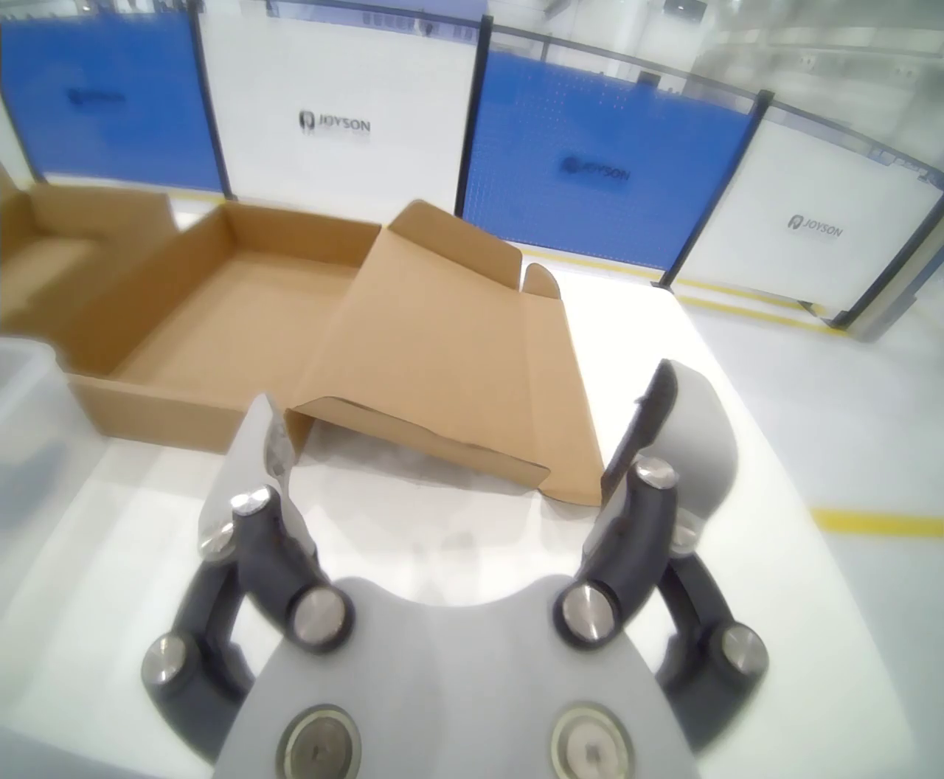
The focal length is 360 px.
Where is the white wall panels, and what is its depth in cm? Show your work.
Pixel: (334, 122)
Edge pixels: (213, 103), (463, 136)
Span in the image = sqrt((463 - 213)**2 + (136 - 103)**2) = 252 px
True span ~ 143.8 cm
Distance from the camera = focal length * true span / span in the image = 360 * 143.8 / 252 = 205.4 cm
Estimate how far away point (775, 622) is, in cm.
25.0
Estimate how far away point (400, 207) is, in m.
2.26
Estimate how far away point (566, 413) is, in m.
0.36
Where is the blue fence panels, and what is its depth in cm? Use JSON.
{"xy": [589, 149], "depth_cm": 194.0}
